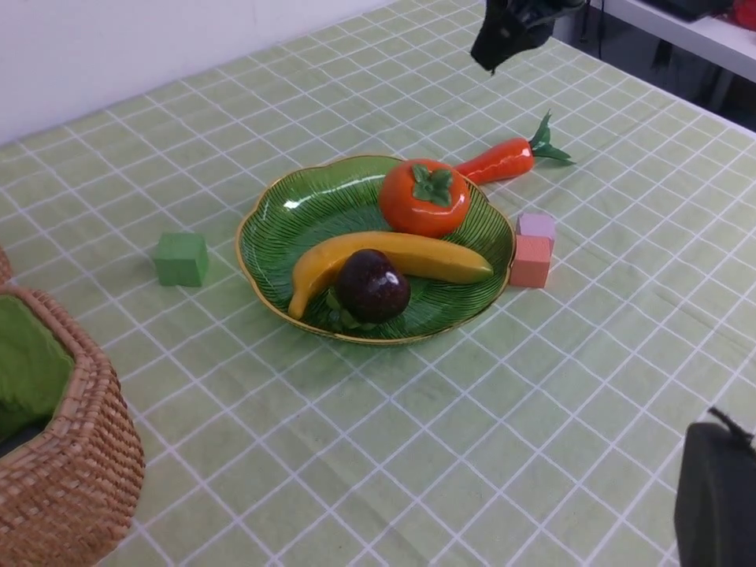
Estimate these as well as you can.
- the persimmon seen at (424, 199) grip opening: 3 in
